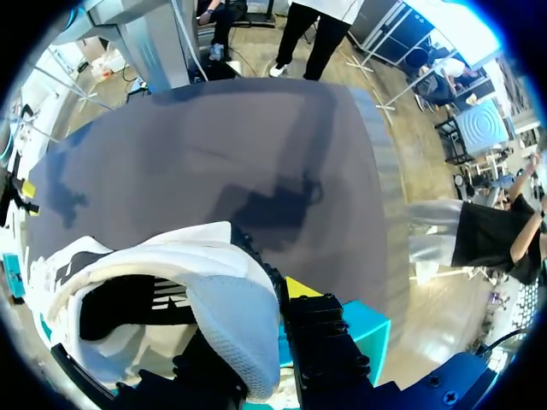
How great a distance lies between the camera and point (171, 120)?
36.4 cm

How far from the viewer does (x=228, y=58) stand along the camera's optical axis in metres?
1.200

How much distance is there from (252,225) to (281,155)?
0.560ft

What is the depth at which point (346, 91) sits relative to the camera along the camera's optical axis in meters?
0.466

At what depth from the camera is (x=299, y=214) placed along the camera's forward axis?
39.4 cm

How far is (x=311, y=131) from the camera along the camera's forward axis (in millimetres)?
422

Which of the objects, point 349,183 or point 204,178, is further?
point 349,183

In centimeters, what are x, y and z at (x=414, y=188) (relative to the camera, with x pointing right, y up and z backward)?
(148.5, 21.7, -144.3)

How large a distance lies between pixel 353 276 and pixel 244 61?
1819 millimetres

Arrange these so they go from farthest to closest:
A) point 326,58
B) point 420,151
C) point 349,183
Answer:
point 420,151 > point 326,58 > point 349,183

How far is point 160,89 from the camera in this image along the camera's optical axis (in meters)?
0.624

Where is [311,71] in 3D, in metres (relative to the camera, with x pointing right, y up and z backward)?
(0.327, 1.148, -1.158)

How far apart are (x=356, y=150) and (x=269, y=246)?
344mm

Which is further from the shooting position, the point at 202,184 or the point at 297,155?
the point at 297,155

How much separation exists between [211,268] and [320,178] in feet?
1.225

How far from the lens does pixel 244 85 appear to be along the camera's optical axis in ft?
1.330

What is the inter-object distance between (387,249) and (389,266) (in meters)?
0.051

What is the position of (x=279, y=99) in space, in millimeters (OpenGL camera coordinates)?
(18, 291, -417)

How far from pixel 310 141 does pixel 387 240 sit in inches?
13.64

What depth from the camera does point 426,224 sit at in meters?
0.764

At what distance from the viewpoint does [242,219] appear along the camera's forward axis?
1.222 ft

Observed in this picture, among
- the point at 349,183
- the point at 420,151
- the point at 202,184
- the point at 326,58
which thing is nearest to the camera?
the point at 202,184

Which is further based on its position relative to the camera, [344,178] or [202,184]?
[344,178]
